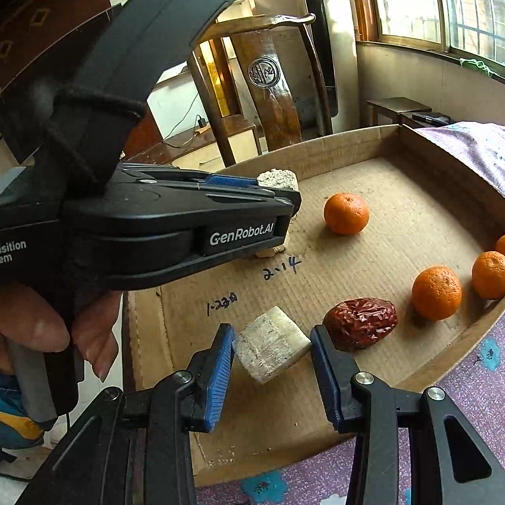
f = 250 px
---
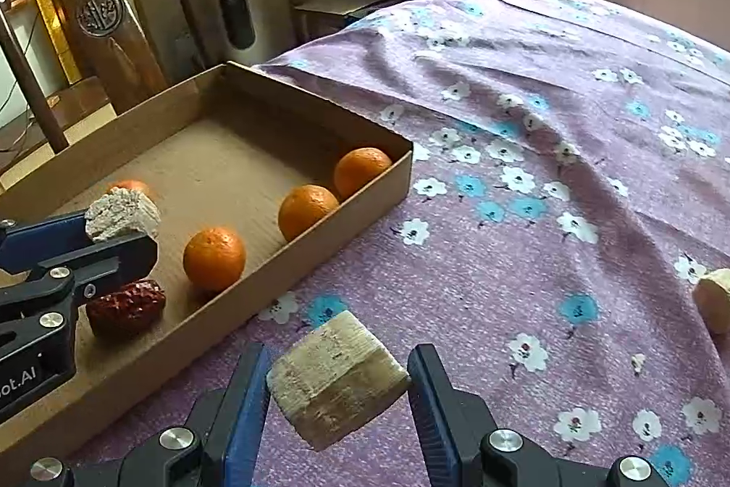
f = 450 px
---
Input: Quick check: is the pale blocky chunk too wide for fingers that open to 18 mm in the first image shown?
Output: Yes
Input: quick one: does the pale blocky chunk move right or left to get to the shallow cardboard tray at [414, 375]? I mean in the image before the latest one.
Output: right
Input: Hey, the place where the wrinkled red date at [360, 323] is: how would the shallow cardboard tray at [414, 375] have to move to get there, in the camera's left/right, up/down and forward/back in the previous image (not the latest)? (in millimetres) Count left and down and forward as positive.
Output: [37, -33, 5]
